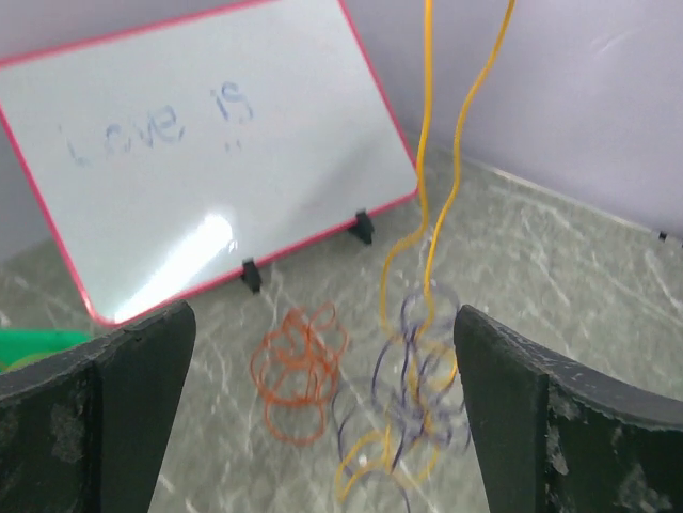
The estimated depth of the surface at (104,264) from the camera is 48 cm.
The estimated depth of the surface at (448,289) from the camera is 54 cm.
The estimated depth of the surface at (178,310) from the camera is 14 cm.
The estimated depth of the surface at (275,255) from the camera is 53 cm.
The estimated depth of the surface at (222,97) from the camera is 54 cm.
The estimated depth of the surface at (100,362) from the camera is 9 cm.
